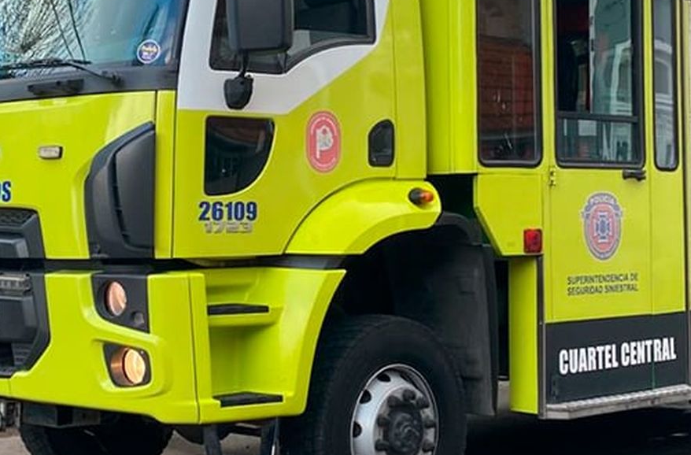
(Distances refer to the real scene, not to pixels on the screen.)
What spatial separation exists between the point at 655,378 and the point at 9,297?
3544mm

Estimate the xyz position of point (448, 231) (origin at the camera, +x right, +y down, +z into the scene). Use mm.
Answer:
(499, 17, 6907)

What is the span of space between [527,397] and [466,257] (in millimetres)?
816

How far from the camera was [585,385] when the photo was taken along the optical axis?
739 centimetres

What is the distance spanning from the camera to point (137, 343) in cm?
583

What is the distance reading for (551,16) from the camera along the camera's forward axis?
727 cm

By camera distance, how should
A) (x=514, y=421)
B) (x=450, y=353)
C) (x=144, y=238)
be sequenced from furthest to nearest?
1. (x=514, y=421)
2. (x=450, y=353)
3. (x=144, y=238)

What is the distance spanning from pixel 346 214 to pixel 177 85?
1.01 meters

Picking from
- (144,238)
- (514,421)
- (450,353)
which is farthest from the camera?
(514,421)

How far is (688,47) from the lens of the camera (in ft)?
26.4

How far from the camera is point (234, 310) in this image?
6138mm

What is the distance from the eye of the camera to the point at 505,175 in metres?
7.00

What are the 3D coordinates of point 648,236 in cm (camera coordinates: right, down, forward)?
(166, 5, 777)

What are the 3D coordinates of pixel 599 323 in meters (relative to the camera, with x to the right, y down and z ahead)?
(1.34, 0.51, 7.47)

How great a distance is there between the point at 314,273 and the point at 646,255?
2.35 m

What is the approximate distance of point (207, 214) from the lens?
6.05 metres

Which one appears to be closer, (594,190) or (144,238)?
(144,238)

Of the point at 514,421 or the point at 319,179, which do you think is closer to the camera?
the point at 319,179

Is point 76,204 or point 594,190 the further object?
point 594,190

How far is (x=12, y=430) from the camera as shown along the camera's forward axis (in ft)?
32.9

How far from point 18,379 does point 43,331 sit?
10.4 inches

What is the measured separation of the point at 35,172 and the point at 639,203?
3306 millimetres

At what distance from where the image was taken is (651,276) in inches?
307
